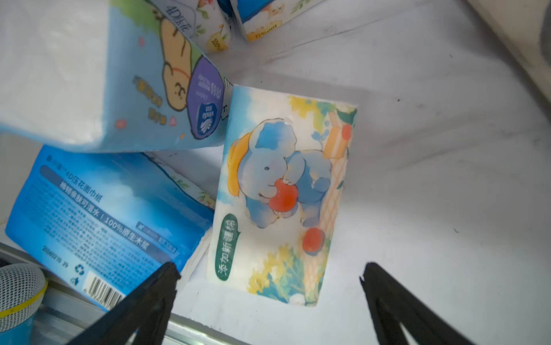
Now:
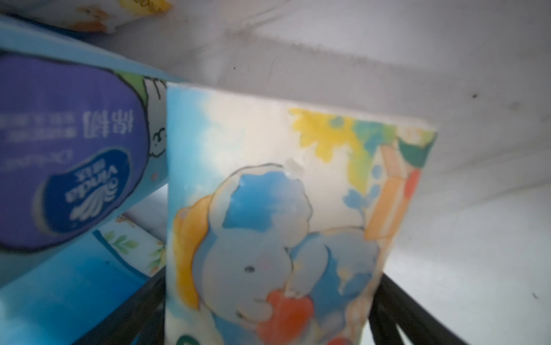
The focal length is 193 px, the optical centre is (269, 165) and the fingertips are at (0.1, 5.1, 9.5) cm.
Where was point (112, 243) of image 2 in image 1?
[175, 181]
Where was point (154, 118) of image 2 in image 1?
[225, 98]
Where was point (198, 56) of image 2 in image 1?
[241, 73]
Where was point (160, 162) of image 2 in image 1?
[223, 123]
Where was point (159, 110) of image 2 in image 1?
[227, 95]
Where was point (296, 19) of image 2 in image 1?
[297, 57]
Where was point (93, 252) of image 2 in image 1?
[167, 182]
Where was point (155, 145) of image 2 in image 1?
[222, 112]
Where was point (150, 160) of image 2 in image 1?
[220, 119]
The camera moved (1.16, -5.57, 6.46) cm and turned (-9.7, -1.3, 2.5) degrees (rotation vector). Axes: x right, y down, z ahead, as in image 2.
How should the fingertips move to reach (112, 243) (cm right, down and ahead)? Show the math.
Same point in image 1: (175, 181)
Lens distortion: small
Without the rotation = (175, 181) rotated by (9.7, 1.3, -2.5) degrees = (181, 152)
Disparity in y = 152 - 243 = -91 px
Pixels from centre = 152 - 165 = -13 px
Depth = (focal length × move down - pixels from centre × move ahead) / disparity = (193 × (-5.57) - (-13) × 6.46) / (-91) = (-1075.01 - (-83.98)) / (-91) = -991.03 / (-91) = 10.9 cm
Right of the camera ≈ -8.9 cm
Down from the camera ≈ 4.1 cm
From the fingertips = (right, down, depth) - fingertips = (-8.9, 4.1, 10.9) - (0.1, 5.1, 9.5) = (-9.0, -1.0, 1.4) cm
Would the fingertips close on that exact spot? no
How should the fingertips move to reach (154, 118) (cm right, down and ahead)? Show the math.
Same point in image 1: (225, 98)
Lens distortion: small
Without the rotation = (225, 98) rotated by (9.7, 1.3, -2.5) degrees = (223, 61)
Disparity in x = 223 - 154 = 69 px
Pixels from centre = 223 - 269 = -46 px
Depth = (focal length × move right - pixels from centre × move ahead) / disparity = (193 × 1.16 - (-46) × 6.46) / 69 = (223.88 - (-297.16)) / 69 = 521.04 / 69 = 7.6 cm
Right of the camera = (x - centre x) × depth / focal length = (154 - 269) × 7.6 / 193 = -4.5 cm
Down from the camera = (y - centre y) × depth / focal length = (118 - 165) × 7.6 / 193 = -1.9 cm
From the fingertips = (right, down, depth) - fingertips = (-4.5, -1.9, 7.6) - (0.1, 5.1, 9.5) = (-4.6, -7.0, -1.9) cm
Would the fingertips close on that exact spot? no
